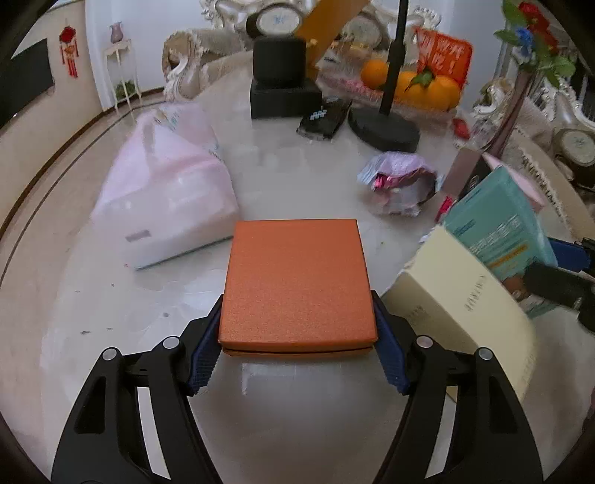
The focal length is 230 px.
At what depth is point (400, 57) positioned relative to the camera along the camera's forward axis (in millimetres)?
197

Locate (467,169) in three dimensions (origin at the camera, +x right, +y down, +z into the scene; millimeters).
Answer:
(162, -69, 166)

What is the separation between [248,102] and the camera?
32.9 centimetres

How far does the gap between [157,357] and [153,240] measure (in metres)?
0.09

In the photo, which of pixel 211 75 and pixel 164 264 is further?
pixel 211 75

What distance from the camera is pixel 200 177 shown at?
120 mm

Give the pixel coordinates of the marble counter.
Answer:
(315,193)

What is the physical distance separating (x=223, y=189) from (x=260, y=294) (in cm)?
7.5

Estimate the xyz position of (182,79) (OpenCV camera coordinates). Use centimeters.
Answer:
(-61.4, -86.8, 87.4)

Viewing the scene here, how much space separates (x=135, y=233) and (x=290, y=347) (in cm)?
11.1

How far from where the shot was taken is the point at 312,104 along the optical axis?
271 mm

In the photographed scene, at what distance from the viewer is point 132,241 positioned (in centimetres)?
11.6

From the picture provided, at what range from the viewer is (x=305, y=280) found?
0.315 feet

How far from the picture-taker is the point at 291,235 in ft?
0.37

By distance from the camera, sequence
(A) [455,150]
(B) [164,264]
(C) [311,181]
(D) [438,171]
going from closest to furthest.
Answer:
(B) [164,264] < (C) [311,181] < (D) [438,171] < (A) [455,150]

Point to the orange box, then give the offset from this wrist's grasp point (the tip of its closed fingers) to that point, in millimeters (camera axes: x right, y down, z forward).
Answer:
[298,283], offset (1, -18, -35)

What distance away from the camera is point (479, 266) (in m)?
0.09

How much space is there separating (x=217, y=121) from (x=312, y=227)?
0.26m

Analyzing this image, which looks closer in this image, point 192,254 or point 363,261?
point 363,261
